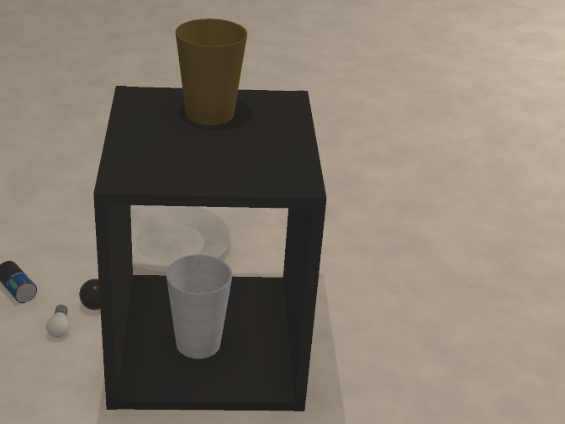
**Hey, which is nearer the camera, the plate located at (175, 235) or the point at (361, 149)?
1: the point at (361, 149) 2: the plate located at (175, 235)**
2

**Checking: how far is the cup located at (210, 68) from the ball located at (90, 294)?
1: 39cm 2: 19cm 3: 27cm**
1

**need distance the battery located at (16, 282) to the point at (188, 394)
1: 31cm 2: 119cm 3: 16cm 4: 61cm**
1

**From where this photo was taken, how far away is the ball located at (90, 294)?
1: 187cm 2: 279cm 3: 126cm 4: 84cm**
3

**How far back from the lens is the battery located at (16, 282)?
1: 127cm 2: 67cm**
1

